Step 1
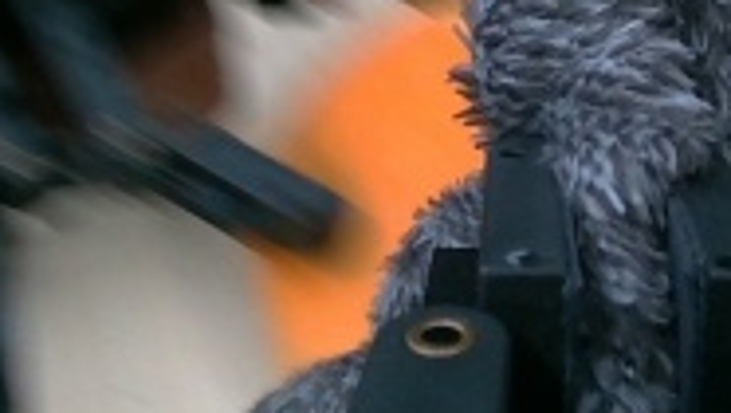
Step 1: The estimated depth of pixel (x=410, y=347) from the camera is 7 centimetres.
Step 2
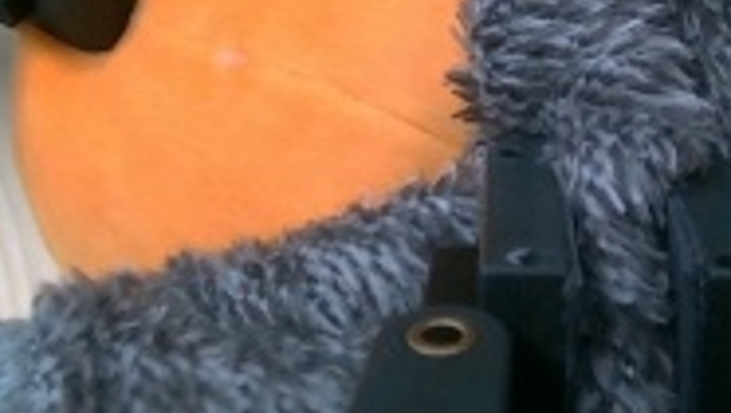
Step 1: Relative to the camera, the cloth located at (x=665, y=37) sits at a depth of 9 centimetres.
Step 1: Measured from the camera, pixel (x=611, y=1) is 9 centimetres away.
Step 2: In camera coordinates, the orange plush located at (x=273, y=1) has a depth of 14 centimetres.
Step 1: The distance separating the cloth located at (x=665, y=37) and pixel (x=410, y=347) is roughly 4 centimetres.
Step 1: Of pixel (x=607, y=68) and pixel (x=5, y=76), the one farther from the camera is pixel (x=5, y=76).
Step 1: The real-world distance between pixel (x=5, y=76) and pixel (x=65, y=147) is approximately 2 centimetres.
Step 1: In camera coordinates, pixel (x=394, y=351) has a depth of 7 centimetres.
